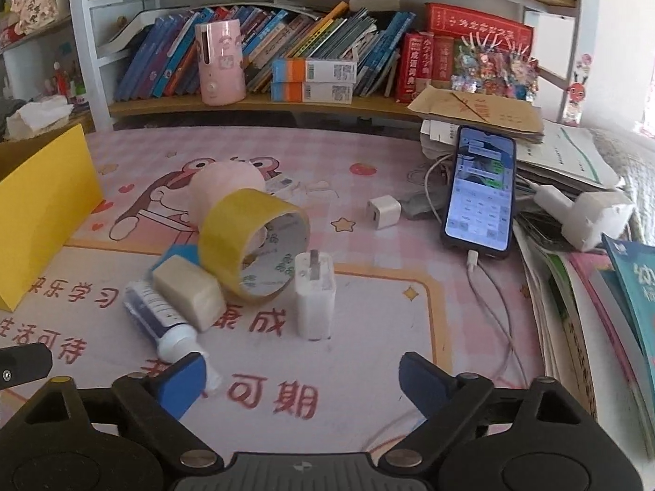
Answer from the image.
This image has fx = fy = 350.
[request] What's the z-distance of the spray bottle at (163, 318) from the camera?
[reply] Approximately 23.9 cm.
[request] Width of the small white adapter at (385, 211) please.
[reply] I'd put it at 3.8 cm.
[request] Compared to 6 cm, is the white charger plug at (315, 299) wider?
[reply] no
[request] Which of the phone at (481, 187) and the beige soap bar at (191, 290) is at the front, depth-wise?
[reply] I'd say the beige soap bar.
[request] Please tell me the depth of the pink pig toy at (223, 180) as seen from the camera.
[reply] That's 30.5 cm.
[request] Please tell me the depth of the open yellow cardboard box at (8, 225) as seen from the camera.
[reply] The depth is 26.5 cm.
